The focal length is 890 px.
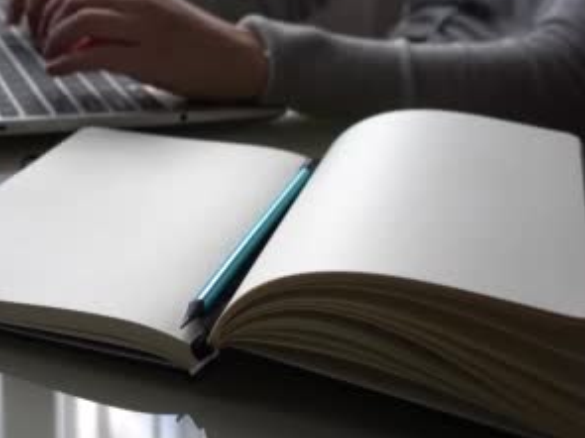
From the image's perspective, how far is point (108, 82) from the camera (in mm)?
697

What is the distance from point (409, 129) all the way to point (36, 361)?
0.24 m

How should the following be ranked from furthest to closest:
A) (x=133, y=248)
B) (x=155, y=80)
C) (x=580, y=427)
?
(x=155, y=80) → (x=133, y=248) → (x=580, y=427)

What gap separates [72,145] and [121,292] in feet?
0.63

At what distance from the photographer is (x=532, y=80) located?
2.37 ft

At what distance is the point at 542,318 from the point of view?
0.32 metres

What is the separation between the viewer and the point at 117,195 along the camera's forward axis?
476mm

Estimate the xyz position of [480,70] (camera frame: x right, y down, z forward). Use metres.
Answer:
(0.15, -0.12, 0.71)

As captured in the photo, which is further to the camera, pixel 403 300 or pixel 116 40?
pixel 116 40

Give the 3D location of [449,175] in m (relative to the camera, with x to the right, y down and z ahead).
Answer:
(0.07, -0.02, 0.43)

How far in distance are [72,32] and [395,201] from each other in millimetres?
347

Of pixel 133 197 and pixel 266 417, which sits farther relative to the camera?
pixel 133 197

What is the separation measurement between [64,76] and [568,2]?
422mm

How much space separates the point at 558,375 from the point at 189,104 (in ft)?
1.30

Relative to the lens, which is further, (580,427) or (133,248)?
(133,248)

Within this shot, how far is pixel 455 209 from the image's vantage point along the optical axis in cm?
39

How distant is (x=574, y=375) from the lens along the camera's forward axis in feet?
1.09

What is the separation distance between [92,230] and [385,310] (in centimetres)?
17

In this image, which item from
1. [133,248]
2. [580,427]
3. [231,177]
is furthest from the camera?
[231,177]

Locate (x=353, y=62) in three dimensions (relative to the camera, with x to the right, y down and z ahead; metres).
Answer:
(0.05, -0.12, 0.69)

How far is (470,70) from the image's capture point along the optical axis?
2.34 feet

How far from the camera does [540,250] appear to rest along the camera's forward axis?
36 centimetres

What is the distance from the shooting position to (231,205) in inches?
18.5
